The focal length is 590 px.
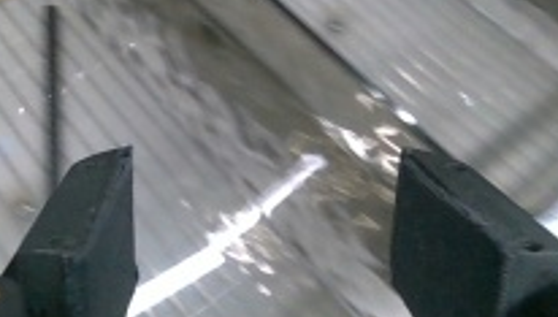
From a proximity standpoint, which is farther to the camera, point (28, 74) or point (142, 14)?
point (28, 74)

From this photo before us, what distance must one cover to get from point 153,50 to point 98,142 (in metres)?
0.045

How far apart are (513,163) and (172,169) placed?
15.0 cm

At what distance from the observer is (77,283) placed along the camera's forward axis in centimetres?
6.9

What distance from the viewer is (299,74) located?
0.608 ft

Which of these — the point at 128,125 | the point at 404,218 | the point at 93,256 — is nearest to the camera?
the point at 93,256

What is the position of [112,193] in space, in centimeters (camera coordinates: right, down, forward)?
(-2.5, 0.5, 8.6)

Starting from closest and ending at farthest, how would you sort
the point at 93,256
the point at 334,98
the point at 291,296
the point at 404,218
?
the point at 93,256, the point at 404,218, the point at 334,98, the point at 291,296

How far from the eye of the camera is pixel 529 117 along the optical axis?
0.288 m

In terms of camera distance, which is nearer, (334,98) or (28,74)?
(334,98)

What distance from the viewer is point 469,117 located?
11.12 inches

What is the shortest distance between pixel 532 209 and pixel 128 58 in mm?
187

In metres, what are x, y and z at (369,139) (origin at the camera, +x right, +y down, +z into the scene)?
(0.026, -0.006, 0.176)

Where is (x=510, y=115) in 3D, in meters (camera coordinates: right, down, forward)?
(0.107, -0.020, 0.287)

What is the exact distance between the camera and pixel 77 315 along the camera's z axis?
0.230 feet

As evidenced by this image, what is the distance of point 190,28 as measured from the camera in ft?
0.681

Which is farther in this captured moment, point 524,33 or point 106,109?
point 524,33

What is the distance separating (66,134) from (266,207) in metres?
0.091

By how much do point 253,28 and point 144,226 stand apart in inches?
3.47

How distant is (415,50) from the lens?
300 millimetres

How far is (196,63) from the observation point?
0.217 m

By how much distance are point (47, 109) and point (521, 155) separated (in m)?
0.211

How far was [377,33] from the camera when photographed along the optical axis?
0.303 meters
